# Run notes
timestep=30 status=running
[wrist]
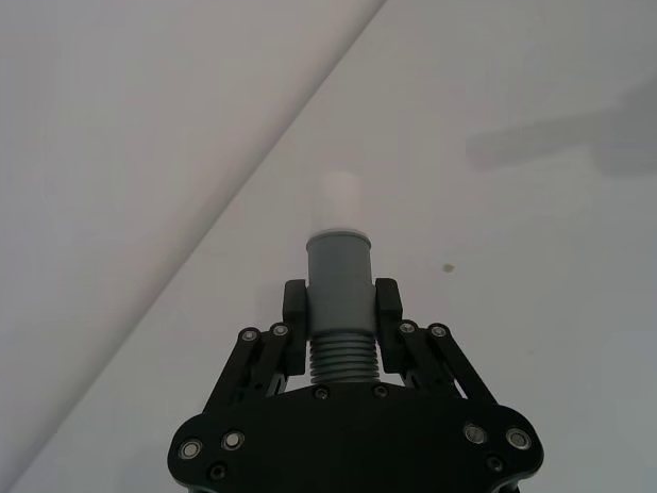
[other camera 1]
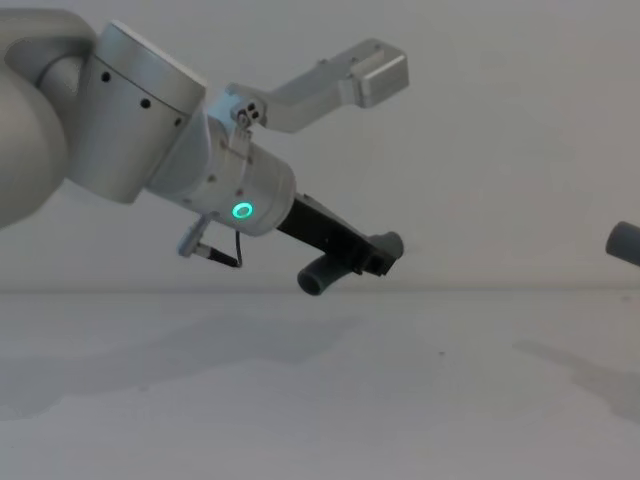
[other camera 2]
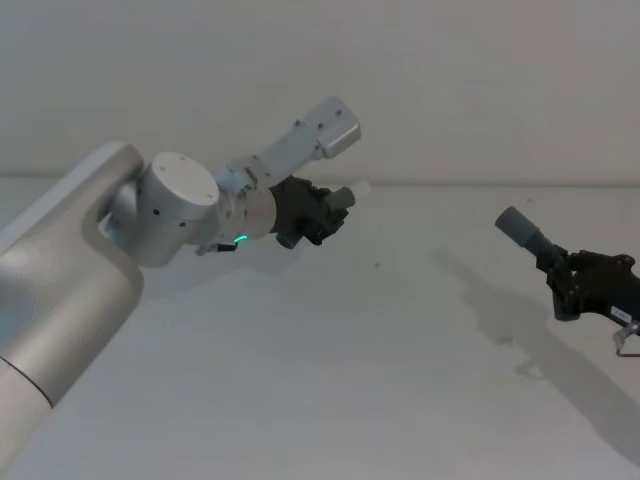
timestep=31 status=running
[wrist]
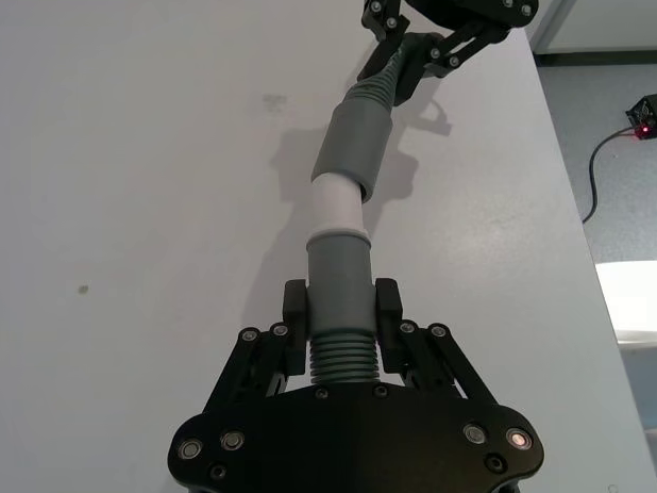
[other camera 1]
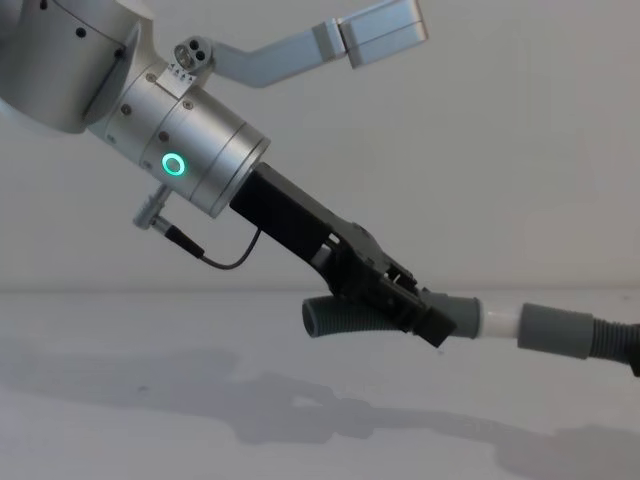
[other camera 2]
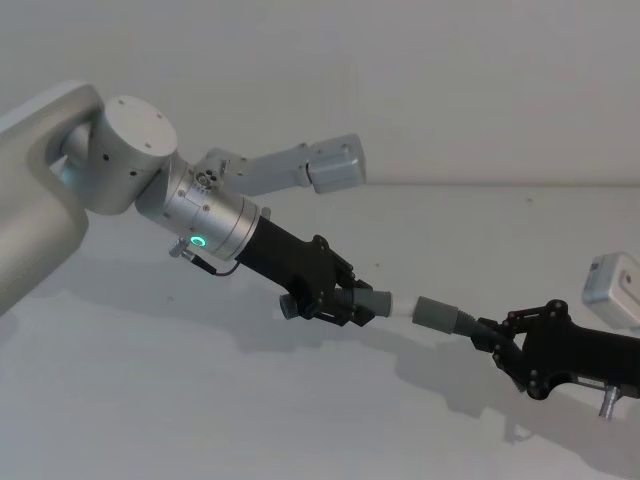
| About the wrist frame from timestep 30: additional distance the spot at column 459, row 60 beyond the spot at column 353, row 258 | 17 cm. |
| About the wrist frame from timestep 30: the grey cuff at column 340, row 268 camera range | 16 cm. |
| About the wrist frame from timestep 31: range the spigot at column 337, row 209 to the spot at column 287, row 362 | 7 cm. |
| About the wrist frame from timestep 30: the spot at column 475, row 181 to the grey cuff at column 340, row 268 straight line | 16 cm. |
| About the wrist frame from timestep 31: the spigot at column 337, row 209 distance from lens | 18 cm. |
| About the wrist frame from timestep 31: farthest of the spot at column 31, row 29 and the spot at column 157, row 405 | The spot at column 31, row 29. |
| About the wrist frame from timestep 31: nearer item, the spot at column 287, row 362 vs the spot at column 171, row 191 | The spot at column 287, row 362. |
